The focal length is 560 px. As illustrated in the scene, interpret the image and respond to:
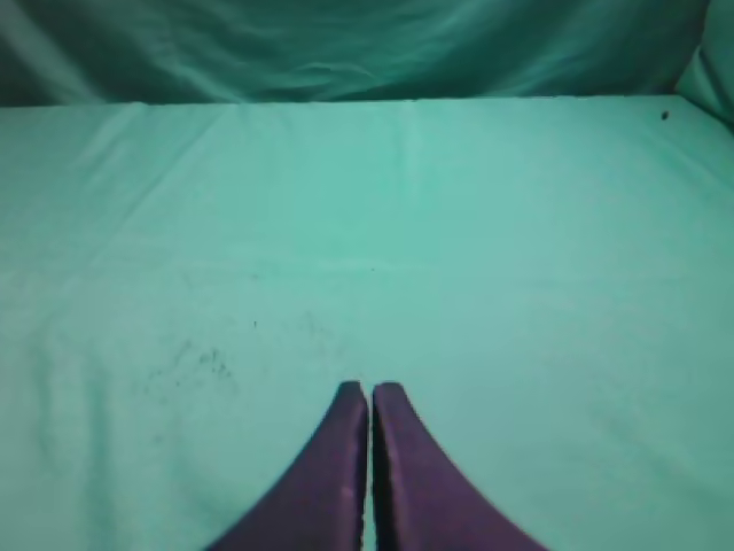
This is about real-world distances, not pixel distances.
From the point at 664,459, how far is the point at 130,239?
394 mm

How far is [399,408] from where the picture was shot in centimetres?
10.1

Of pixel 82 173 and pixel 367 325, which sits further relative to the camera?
pixel 82 173

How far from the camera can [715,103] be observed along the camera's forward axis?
0.560m

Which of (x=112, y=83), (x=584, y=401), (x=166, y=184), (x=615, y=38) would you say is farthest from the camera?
(x=112, y=83)

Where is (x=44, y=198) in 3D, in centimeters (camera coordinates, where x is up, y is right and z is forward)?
(5.3, -30.2, 52.7)

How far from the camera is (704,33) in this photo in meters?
0.588

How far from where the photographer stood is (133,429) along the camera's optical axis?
0.293 m

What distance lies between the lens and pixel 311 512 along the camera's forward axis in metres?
0.070

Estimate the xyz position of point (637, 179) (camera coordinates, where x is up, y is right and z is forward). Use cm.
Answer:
(6.3, 22.3, 47.3)

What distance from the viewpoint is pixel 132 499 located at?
0.851 feet

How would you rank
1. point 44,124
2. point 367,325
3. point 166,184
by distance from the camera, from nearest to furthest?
point 367,325, point 166,184, point 44,124

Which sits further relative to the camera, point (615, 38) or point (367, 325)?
point (615, 38)

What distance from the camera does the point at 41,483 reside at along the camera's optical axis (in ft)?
0.885

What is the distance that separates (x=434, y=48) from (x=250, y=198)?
31.2 cm

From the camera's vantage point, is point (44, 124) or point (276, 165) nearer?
point (276, 165)

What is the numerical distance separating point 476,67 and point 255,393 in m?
0.502

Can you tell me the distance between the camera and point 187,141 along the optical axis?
612mm

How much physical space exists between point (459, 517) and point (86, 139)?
68.0 cm

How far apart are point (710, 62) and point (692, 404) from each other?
43.8 cm

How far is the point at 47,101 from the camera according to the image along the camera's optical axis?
76.8 centimetres

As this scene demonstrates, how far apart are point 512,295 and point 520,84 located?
39.1 cm

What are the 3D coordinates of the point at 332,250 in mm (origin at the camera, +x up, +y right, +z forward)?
(3, -28, 417)
